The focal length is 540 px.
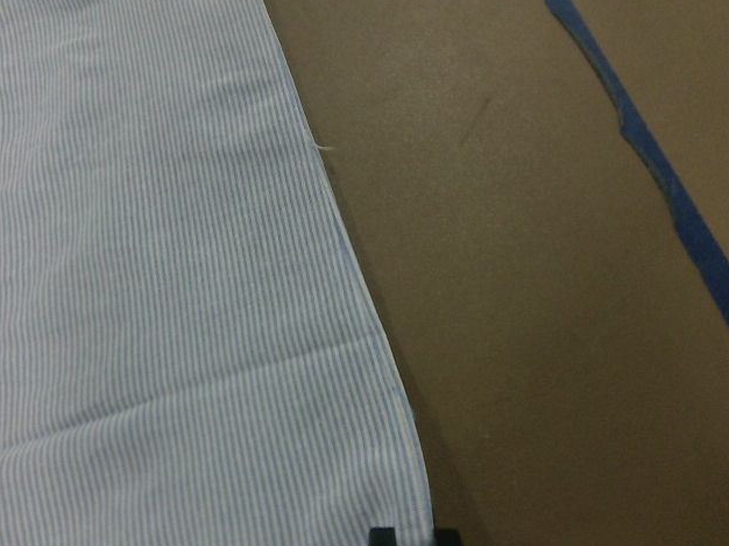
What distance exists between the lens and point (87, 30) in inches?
10.59

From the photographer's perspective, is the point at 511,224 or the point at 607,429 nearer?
the point at 607,429

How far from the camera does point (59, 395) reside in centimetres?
20.1

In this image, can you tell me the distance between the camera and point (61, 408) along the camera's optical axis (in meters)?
0.199

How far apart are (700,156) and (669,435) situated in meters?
0.098

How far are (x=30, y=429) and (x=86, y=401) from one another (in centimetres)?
2.5

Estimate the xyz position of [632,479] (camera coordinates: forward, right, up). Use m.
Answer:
(0.158, 0.079, -0.061)

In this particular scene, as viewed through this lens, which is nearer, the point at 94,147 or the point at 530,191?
the point at 530,191

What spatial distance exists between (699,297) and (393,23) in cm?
16.3

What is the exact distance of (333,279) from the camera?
0.197m

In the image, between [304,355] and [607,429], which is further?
[304,355]

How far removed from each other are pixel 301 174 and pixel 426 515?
13.2 cm

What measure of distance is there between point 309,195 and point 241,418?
0.286 feet

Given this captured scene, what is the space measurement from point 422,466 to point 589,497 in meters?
0.050

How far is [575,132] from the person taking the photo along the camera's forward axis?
200 mm

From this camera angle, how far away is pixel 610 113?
200 mm

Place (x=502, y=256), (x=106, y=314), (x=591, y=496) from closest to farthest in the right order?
(x=591, y=496) → (x=502, y=256) → (x=106, y=314)

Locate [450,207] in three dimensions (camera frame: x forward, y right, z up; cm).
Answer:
(20.0, 3.2, 2.4)

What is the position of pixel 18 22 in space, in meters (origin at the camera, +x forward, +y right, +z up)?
(0.277, -0.180, 0.130)

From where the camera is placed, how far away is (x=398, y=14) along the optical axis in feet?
0.774

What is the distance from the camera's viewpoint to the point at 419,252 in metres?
0.196

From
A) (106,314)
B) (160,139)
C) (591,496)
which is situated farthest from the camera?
(160,139)

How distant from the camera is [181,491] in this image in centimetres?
18.0
